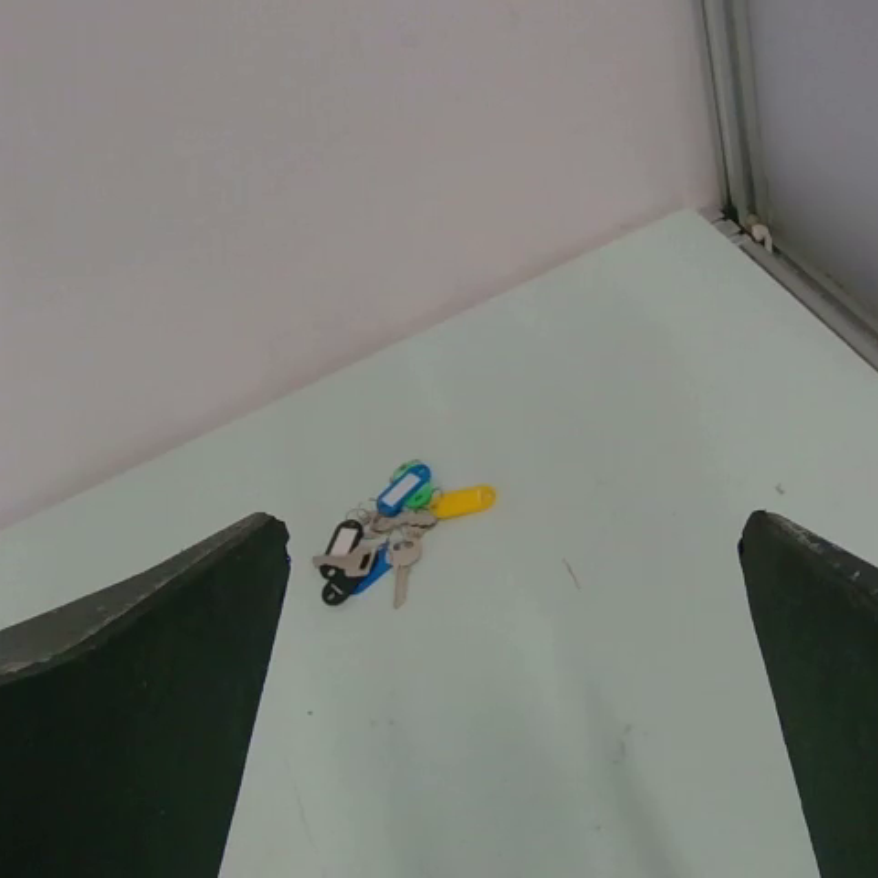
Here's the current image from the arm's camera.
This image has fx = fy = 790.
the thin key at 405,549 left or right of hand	Left.
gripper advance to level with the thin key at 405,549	20.6 cm.
